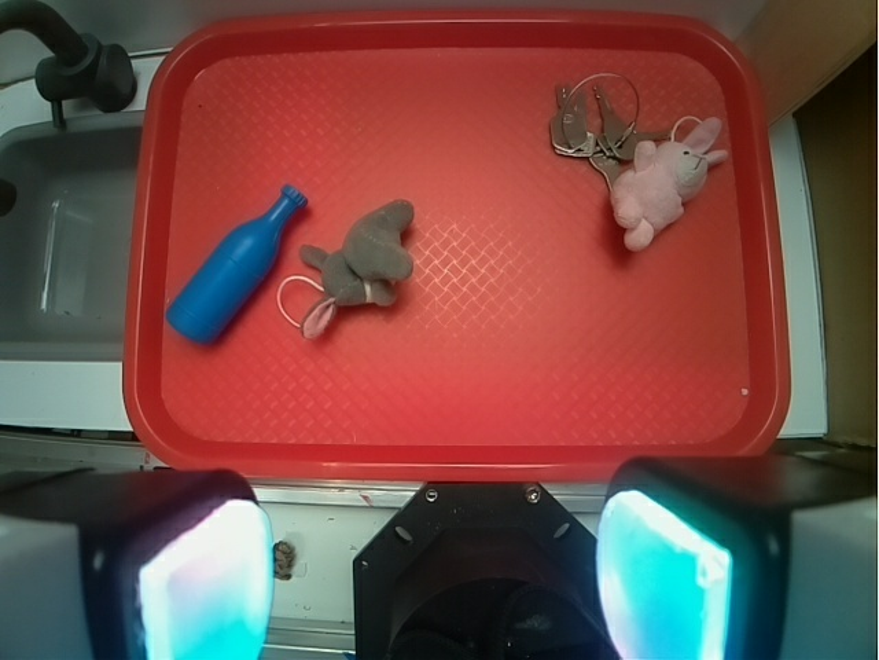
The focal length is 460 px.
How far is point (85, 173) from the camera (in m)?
0.319
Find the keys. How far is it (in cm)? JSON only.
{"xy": [573, 131], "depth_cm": 29.8}
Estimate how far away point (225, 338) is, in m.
0.299
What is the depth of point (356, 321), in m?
0.297
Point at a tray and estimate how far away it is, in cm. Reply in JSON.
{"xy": [550, 358], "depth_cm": 29.0}
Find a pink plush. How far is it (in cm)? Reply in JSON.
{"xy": [658, 182], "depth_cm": 25.8}
